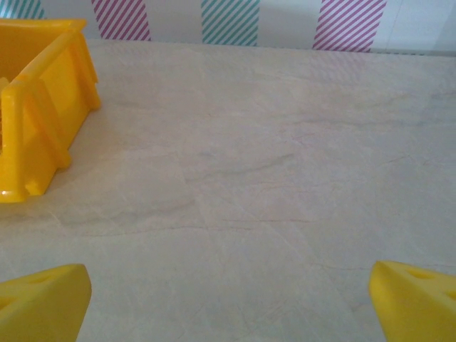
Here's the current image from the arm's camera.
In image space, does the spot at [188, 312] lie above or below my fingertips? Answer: below
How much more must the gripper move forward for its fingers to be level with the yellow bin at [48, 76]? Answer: 15.3 cm
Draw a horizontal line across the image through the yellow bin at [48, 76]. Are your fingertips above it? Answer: no
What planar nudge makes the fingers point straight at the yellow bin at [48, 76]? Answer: left 13.7 cm and up 4.4 cm
